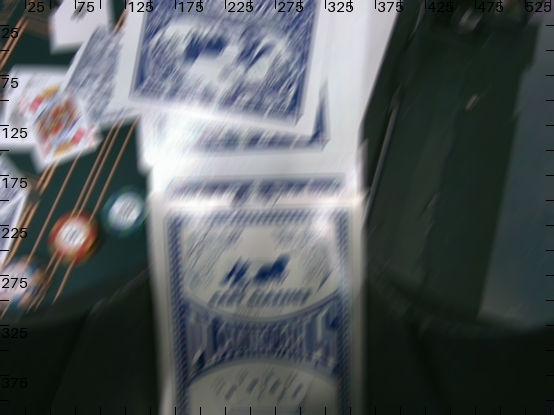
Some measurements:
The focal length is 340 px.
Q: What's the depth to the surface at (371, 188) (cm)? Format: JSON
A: {"answer_cm": 36.4}
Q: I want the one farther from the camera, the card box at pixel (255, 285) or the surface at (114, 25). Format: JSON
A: {"answer": "surface at (114, 25)"}
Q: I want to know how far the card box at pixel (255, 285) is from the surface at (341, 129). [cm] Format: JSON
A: {"answer_cm": 5.3}
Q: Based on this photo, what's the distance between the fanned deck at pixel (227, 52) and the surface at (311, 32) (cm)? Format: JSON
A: {"answer_cm": 2.6}
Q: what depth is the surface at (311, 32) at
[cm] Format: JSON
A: {"answer_cm": 10.3}
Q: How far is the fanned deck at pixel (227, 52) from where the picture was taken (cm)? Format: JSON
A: {"answer_cm": 10.1}
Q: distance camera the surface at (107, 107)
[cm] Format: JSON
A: {"answer_cm": 35.5}
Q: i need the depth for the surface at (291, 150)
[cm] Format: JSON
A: {"answer_cm": 10.0}
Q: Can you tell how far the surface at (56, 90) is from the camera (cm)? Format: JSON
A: {"answer_cm": 35.5}
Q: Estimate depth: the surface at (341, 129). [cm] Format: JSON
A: {"answer_cm": 10.2}
